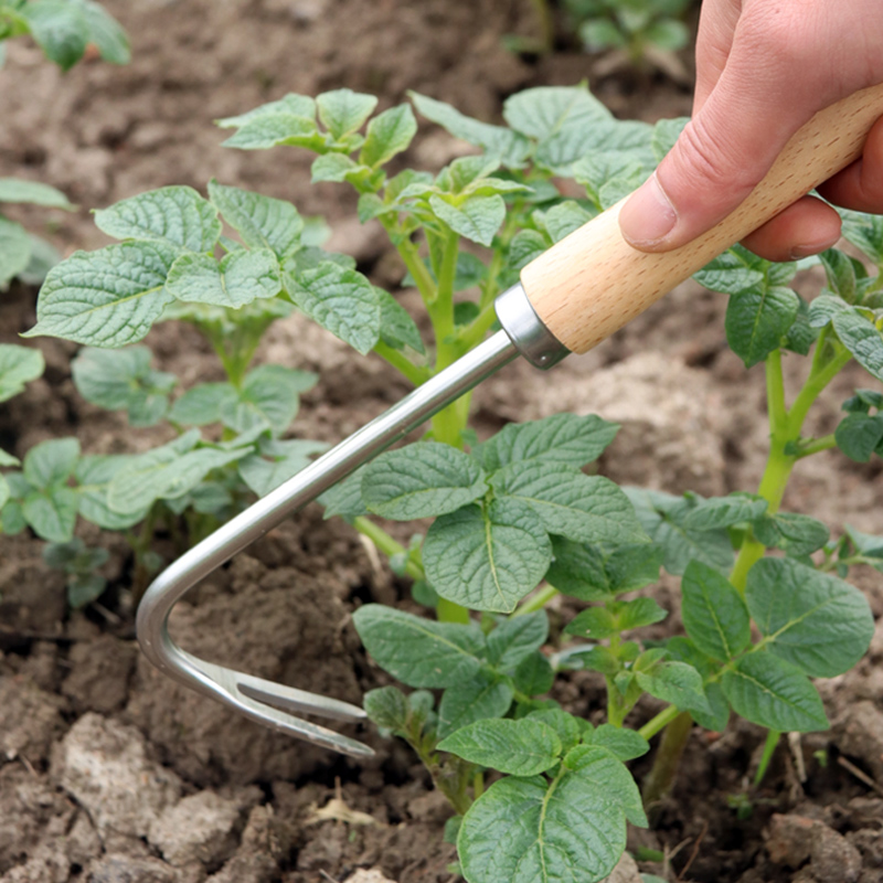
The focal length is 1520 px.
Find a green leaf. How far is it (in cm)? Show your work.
Position in the image: (571, 502)
Edge pixels: (498, 472), (642, 531)
Size in pixels = sqrt((642 - 498)**2 + (531 - 472)**2) = 156 px
Actual size ~ 4.9 cm
Depth = focal length * actual size / size in pixels = 1520 * 4.9 / 156 = 47.7 cm
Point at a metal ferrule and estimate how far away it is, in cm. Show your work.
Position in the image: (528, 329)
Edge pixels: (502, 293), (554, 364)
Size in pixels = sqrt((554 - 502)**2 + (364 - 293)**2) = 88 px
Actual size ~ 2.7 cm
Depth = focal length * actual size / size in pixels = 1520 * 2.7 / 88 = 46.6 cm
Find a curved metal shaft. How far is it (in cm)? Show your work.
Position in the image: (298, 497)
Edge pixels: (195, 689), (523, 291)
Size in pixels = sqrt((523 - 195)**2 + (689 - 291)**2) = 516 px
Actual size ~ 16.4 cm
Depth = focal length * actual size / size in pixels = 1520 * 16.4 / 516 = 48.3 cm
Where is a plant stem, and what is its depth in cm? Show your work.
Position in the image: (667, 758)
Edge pixels: (648, 808), (685, 711)
Size in pixels = sqrt((685 - 648)**2 + (808 - 711)**2) = 104 px
Actual size ~ 3.7 cm
Depth = focal length * actual size / size in pixels = 1520 * 3.7 / 104 = 54.1 cm
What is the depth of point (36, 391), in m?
0.67
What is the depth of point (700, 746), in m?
0.57
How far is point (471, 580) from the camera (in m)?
0.46
